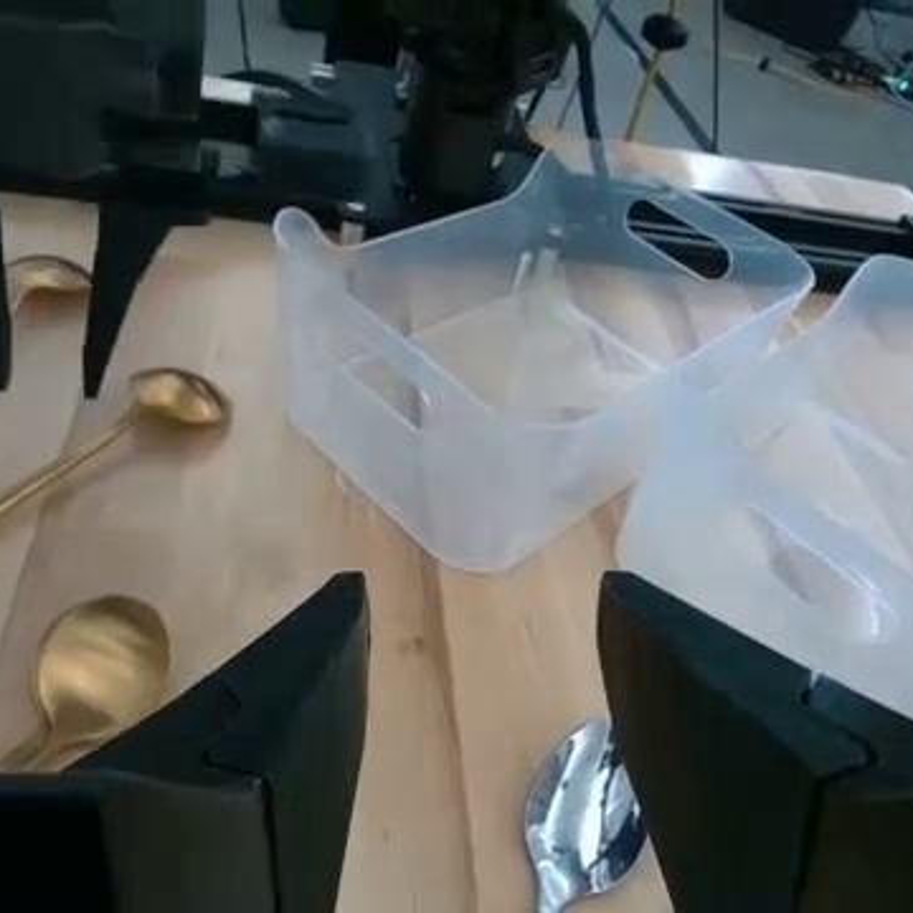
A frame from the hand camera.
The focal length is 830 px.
**Are you pointing at the gold spoon @ <178, 396> closely enough that the miss is under 2 inches? Answer yes or no.**
No.

**Up or down from the gripper's aim in the wrist cam: how far to the silver spoon @ <584, 820>? Reply in plain English.**
4.7 inches down in the wrist view.

**Report the distance the gold spoon @ <178, 396> lies ahead of the fingertips along the gripper's heading. Reply in plain English.**
Something like 8.4 inches.

**Tell me whether the silver spoon @ <584, 820> is left or right of the end effector. Reply in plain English.**
I'm going with right.

